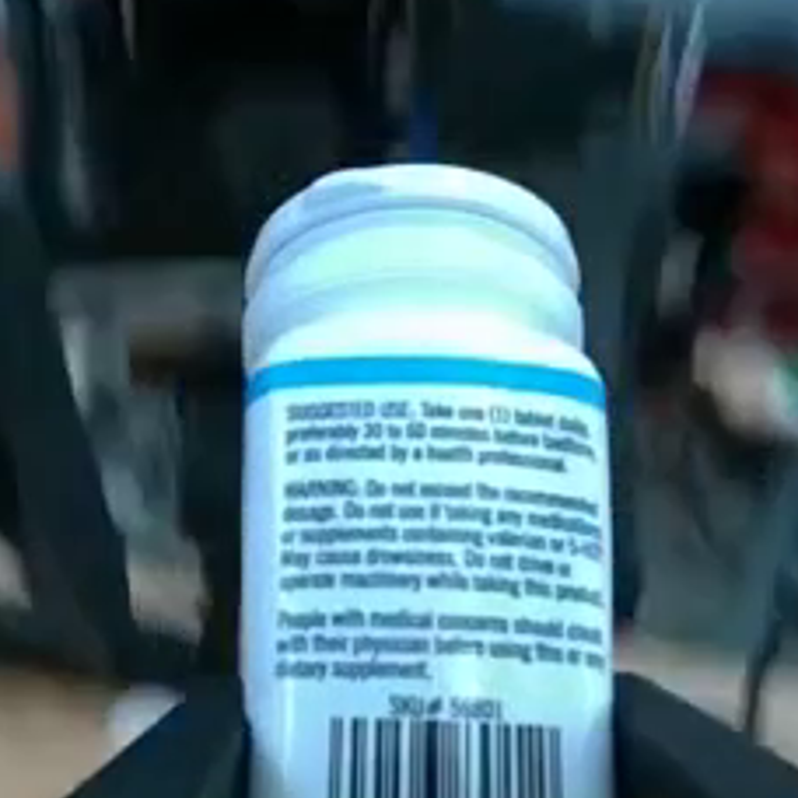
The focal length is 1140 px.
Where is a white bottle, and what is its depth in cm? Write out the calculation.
Location: (425, 418)
Opposite edges: (242, 580), (606, 586)
Size in the image = sqrt((606 - 242)^2 + (586 - 580)^2) = 364 px
Real size: about 3.1 cm
Depth = focal length * real size / size in the image = 1140 * 3.1 / 364 = 9.7 cm
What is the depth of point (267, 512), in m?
0.100
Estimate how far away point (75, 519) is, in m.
0.166
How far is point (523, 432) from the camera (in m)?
0.099
